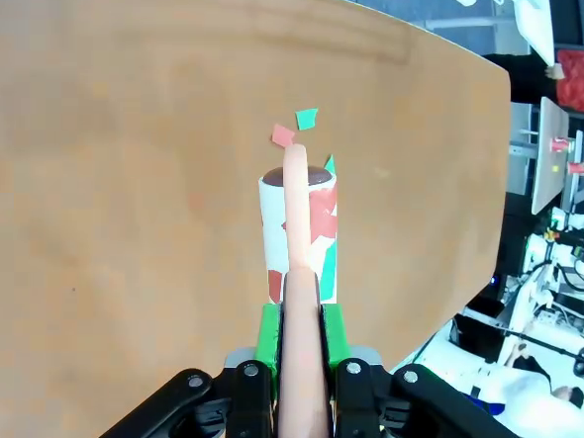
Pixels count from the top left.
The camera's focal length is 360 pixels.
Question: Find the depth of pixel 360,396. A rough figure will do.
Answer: 9 centimetres.

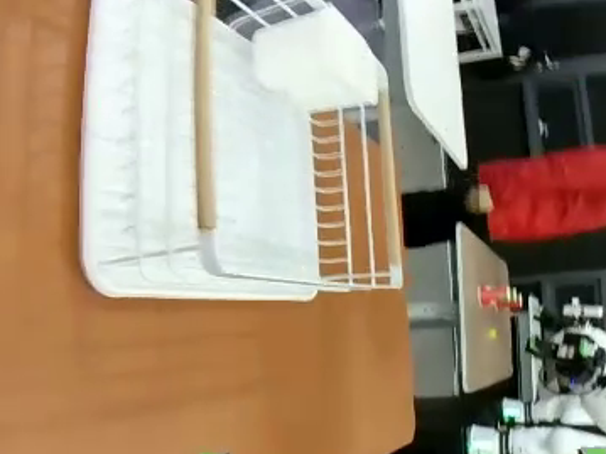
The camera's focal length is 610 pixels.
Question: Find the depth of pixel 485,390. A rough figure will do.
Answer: 245 centimetres.

